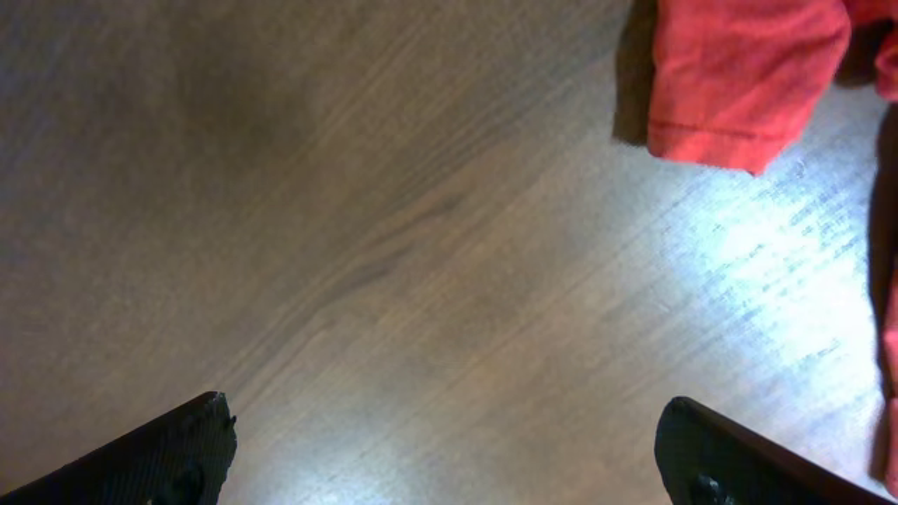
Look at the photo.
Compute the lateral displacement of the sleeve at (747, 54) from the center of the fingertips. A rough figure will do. 12 centimetres right.
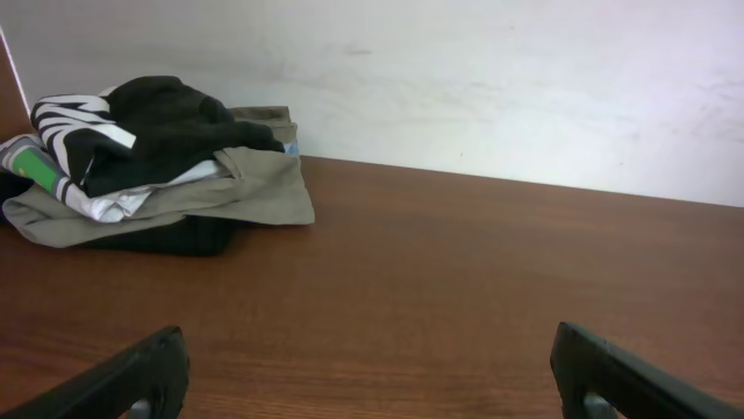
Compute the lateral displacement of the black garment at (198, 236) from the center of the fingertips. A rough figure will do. 17 centimetres left.
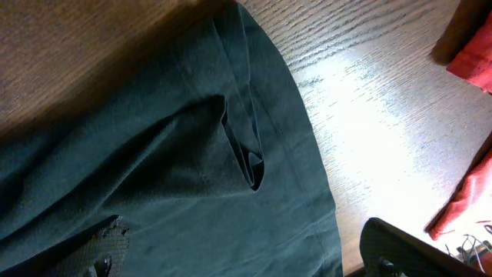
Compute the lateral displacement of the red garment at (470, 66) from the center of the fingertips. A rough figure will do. 14 centimetres right.
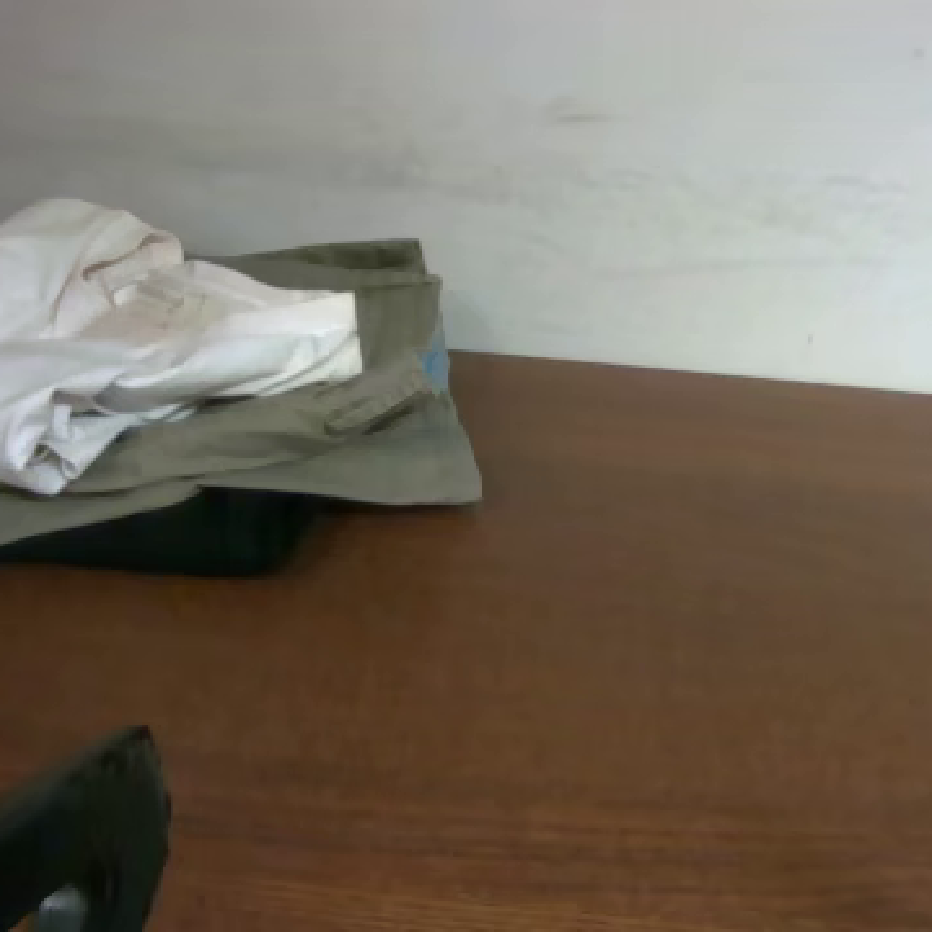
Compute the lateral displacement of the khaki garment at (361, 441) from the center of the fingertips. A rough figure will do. 11 centimetres left.
